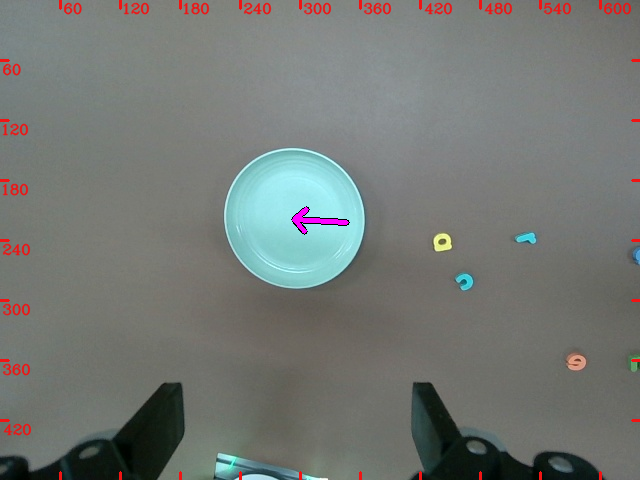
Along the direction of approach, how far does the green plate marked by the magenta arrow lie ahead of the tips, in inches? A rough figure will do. 16 inches
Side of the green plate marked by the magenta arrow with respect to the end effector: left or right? left
